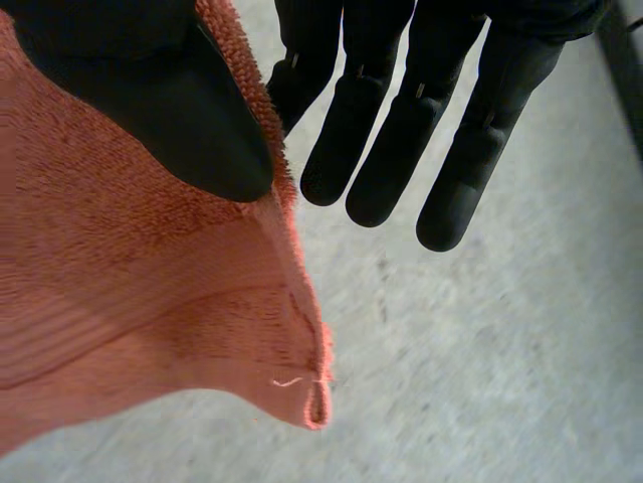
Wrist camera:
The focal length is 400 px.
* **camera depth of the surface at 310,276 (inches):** 23.4
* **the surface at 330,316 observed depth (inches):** 23.6
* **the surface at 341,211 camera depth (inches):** 25.0
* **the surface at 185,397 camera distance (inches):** 19.2
